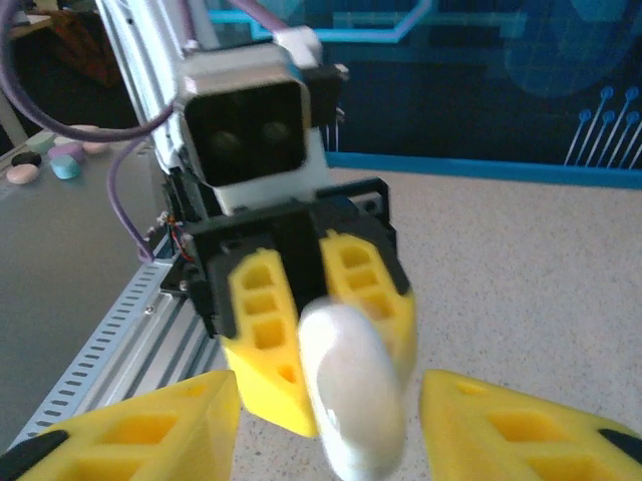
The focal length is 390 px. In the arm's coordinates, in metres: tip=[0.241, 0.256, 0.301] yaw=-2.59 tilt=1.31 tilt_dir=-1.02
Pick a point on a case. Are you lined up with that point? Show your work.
Case: at (351, 402)
Going straight down, the gripper lands at: (328, 403)
Gap right in the picture ~ 0.006 m
Gap up in the picture ~ 0.000 m
Picture right, in the arm's axes = (cos(yaw), sin(yaw)) = (cos(-2.59), sin(-2.59)) = (-0.852, -0.524)
Picture up, in the arm's axes = (-sin(yaw), cos(yaw)) = (0.524, -0.852)
Move = gap right * picture right + gap up * picture up = 0.006 * (-0.852, -0.524) + 0.000 * (0.524, -0.852) = (-0.005, -0.003) m
New position = tip + move = (0.241, 0.256) + (-0.005, -0.003) = (0.236, 0.253) m
Distance to move = sqrt((-0.005)**2 + (-0.003)**2) = 0.006 m
Lined up (within 0.02 m)? 0.006 < 0.02, so yes
